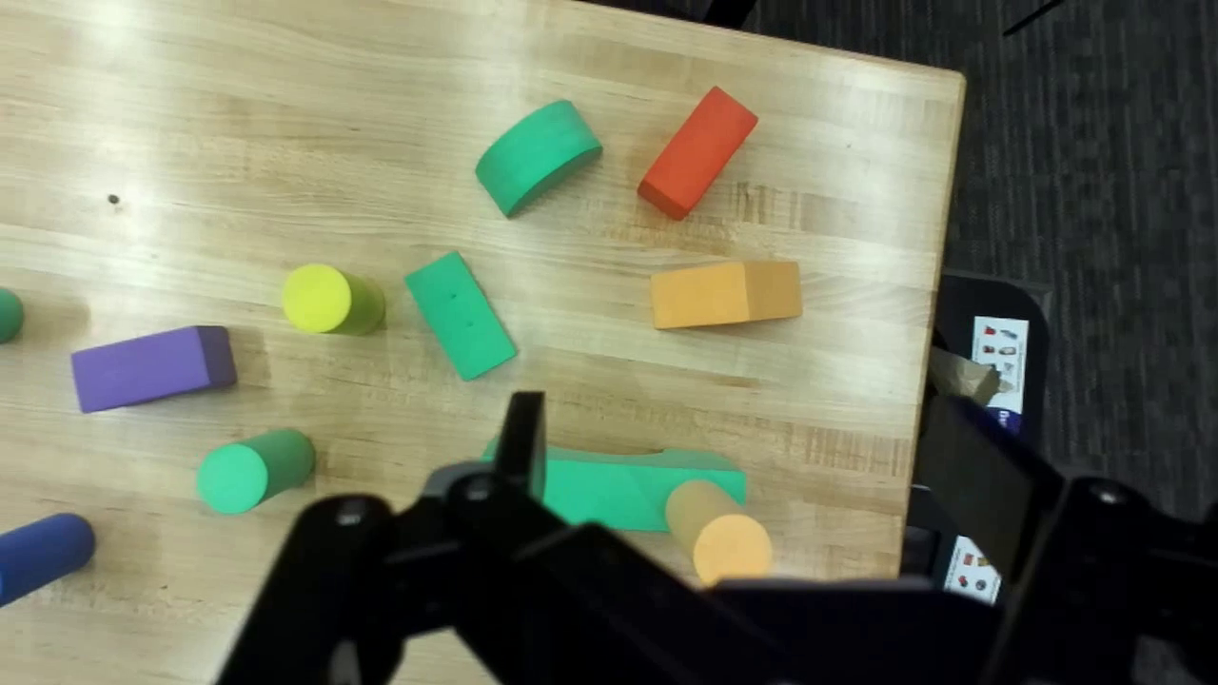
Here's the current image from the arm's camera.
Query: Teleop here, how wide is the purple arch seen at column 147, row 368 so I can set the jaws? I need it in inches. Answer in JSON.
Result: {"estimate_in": 1.5}
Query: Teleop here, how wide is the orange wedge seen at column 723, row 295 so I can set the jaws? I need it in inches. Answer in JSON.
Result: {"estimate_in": 1.5}
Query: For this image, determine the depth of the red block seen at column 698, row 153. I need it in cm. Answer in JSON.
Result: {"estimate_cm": 43.2}
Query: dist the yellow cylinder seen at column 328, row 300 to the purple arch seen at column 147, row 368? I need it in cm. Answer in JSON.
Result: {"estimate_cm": 12.8}
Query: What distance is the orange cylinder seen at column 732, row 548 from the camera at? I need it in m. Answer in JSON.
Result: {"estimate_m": 0.320}
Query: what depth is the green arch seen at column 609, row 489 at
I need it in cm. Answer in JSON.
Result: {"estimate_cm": 39.2}
